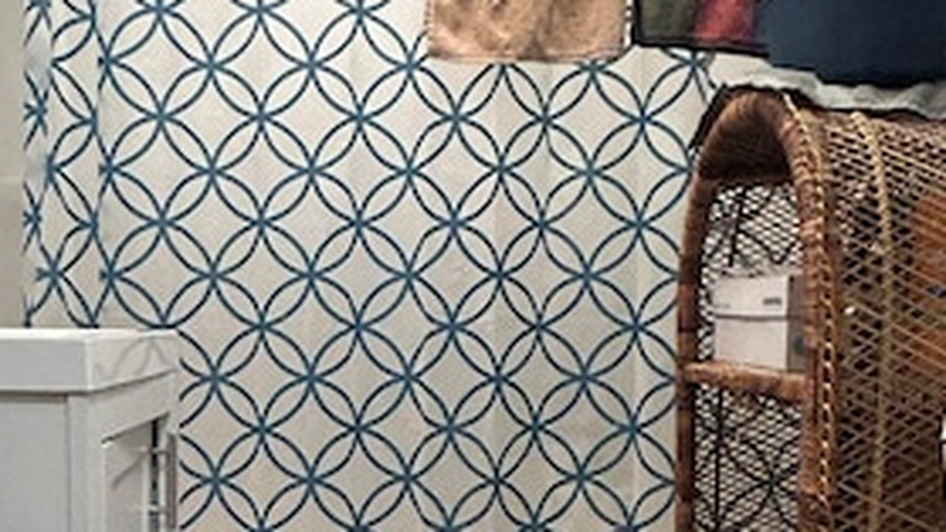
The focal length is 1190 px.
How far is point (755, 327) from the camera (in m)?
1.41
